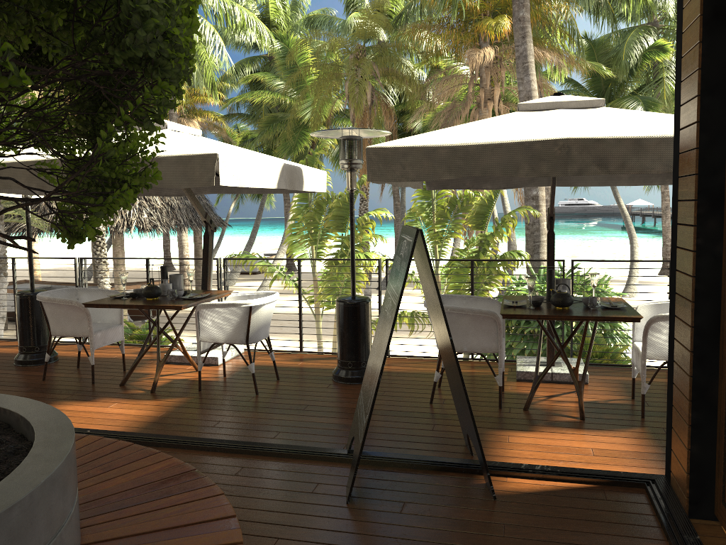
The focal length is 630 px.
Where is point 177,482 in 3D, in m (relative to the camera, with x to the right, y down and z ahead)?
(-0.67, 0.80, 2.28)

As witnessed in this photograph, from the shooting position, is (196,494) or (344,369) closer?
(196,494)

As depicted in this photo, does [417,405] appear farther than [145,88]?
Yes

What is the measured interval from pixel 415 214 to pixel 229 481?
32.7ft

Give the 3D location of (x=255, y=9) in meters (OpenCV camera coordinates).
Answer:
(-5.72, -13.34, 33.46)

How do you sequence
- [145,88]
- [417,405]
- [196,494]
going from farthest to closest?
[417,405], [196,494], [145,88]

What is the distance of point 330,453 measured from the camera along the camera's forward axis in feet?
12.5

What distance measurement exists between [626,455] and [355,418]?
1637mm

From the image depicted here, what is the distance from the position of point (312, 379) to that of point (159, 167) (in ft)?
7.67

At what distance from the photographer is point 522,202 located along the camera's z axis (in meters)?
17.8

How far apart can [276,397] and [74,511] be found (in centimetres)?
328

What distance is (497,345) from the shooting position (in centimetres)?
464

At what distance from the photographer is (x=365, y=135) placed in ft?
18.5

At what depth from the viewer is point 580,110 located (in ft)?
14.2

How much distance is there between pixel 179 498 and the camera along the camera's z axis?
2.14 metres

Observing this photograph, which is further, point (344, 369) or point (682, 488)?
point (344, 369)

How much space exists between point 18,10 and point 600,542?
2936mm

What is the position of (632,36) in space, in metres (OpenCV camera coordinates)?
(12.43, -10.31, 28.96)

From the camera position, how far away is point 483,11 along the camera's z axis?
19.0 metres

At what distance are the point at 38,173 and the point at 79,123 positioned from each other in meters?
0.45

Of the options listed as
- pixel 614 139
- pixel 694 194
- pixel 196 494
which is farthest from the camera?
pixel 614 139

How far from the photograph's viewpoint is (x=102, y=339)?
5602 mm

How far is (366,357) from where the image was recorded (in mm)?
5432
